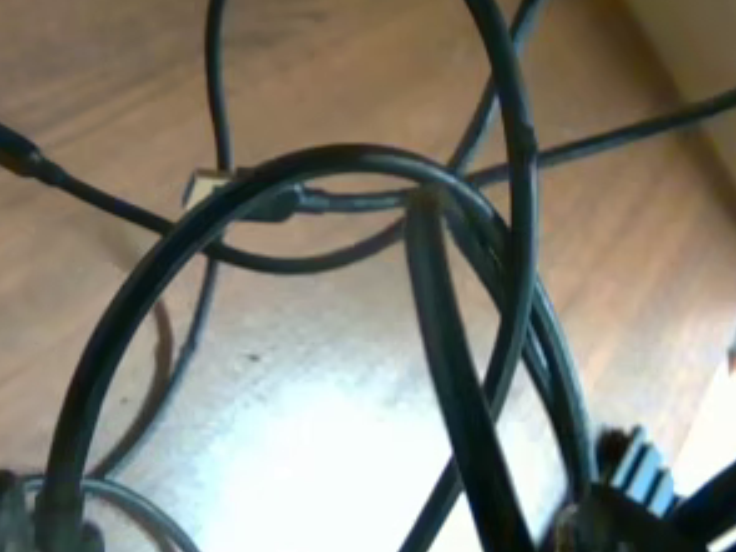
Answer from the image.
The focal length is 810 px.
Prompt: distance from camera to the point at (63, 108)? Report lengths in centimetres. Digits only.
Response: 34.8

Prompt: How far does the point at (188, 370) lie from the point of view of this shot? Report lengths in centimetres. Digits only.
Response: 35.3

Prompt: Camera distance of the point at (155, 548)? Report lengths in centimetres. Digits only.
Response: 32.3

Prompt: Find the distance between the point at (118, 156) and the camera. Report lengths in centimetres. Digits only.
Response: 35.9

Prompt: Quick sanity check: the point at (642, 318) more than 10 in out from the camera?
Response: yes

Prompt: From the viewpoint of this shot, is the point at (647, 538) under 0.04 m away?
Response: no

